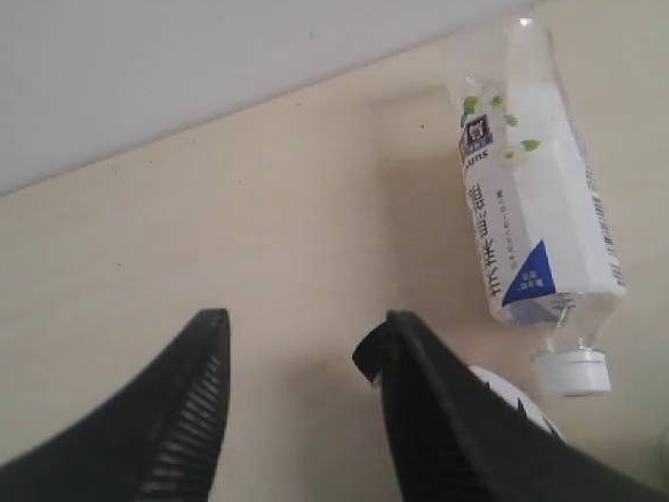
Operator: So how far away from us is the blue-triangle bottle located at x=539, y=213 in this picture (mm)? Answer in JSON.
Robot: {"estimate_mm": 272}
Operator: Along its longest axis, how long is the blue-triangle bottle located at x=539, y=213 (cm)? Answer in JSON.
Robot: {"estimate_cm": 19.0}
